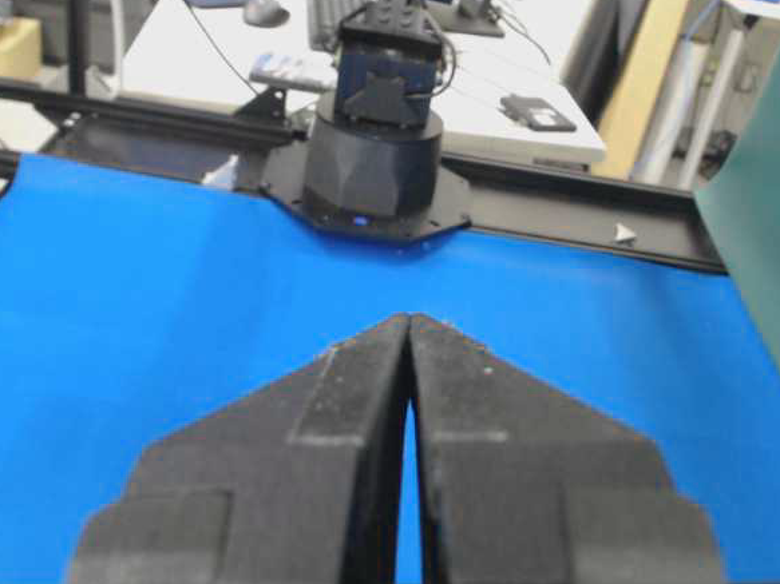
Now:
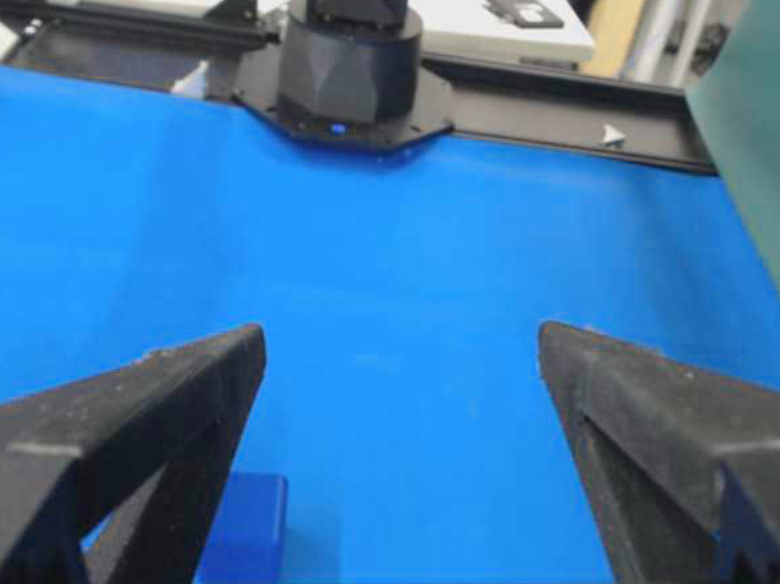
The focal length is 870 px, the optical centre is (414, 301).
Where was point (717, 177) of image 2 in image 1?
[727, 275]
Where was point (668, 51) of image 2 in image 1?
[676, 155]
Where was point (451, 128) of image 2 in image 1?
[468, 224]
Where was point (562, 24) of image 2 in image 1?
[574, 128]
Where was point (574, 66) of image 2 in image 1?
[585, 167]
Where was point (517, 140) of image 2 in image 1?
[531, 237]
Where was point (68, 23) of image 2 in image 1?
[105, 117]
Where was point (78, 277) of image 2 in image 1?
[107, 356]
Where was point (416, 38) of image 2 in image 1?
[437, 137]
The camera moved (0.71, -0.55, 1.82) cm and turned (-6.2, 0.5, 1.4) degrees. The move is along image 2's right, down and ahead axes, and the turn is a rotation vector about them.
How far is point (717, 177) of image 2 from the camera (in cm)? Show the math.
In image 1: (727, 275)
Lens distortion: small
Corrected for the turn = (727, 275) rotated by (6.2, -0.5, -1.4) degrees = (720, 173)
Disparity in y = 173 - 177 = -4 px, too small to triangulate
Depth by eye: about 84.3 cm
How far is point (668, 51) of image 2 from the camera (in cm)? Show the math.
In image 1: (676, 155)
Lens distortion: small
Corrected for the turn = (676, 155) rotated by (6.2, -0.5, -1.4) degrees = (669, 50)
Disparity in x = 669 - 668 = 1 px, too small to triangulate
Depth by eye: about 283.6 cm
